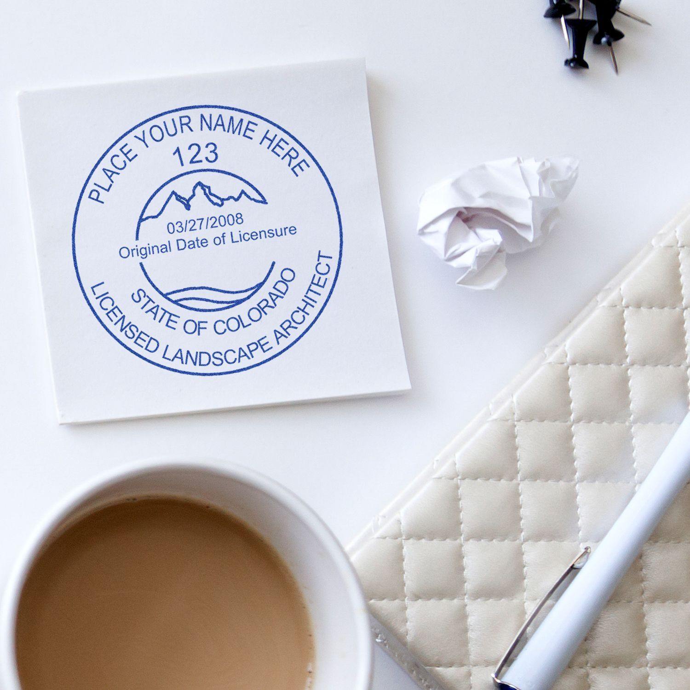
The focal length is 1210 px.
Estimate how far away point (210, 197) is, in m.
0.31
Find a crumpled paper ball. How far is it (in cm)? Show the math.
Position in the image: (494, 214)
Opposite edges: (433, 250), (578, 163)
Apparent size = √((578 - 433)² + (250 - 163)²) = 169 px
Actual size ≈ 4.3 cm
Distance = focal length · actual size / apparent size = 1210 · 4.3 / 169 = 30.8 cm
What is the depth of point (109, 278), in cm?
30.4
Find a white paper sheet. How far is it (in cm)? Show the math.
Position in the image: (210, 242)
Opposite edges: (31, 195), (393, 292)
Apparent size = √((393 - 31)² + (292 - 195)²) = 375 px
Actual size ≈ 9.5 cm
Distance = focal length · actual size / apparent size = 1210 · 9.5 / 375 = 30.7 cm
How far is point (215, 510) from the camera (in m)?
0.26
